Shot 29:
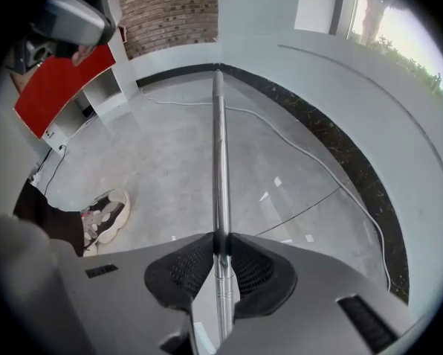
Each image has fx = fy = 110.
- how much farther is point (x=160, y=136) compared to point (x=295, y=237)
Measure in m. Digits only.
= 0.172
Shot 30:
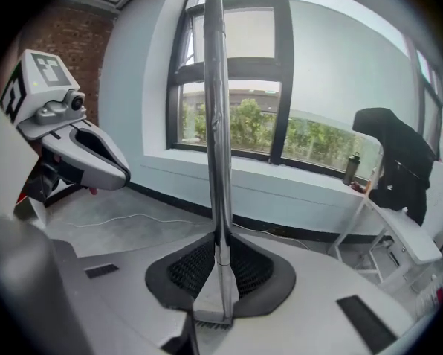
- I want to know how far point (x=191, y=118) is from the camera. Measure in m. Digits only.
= 0.931
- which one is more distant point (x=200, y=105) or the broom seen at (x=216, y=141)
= point (x=200, y=105)
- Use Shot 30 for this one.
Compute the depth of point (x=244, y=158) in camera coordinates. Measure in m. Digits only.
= 0.782
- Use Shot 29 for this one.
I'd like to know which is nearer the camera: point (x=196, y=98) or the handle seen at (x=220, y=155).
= handle seen at (x=220, y=155)
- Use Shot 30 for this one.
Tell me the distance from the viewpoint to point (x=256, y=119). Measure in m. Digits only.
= 0.760
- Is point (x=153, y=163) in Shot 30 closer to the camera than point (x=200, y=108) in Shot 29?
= no
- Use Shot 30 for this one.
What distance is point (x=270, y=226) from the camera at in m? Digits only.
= 0.607
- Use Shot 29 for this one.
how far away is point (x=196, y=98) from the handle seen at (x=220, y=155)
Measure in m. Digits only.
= 0.583
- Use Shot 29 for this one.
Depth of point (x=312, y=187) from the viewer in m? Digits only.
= 0.248
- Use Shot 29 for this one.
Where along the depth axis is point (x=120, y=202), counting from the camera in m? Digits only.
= 0.207
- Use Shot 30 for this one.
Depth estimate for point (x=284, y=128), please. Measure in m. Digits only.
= 0.614
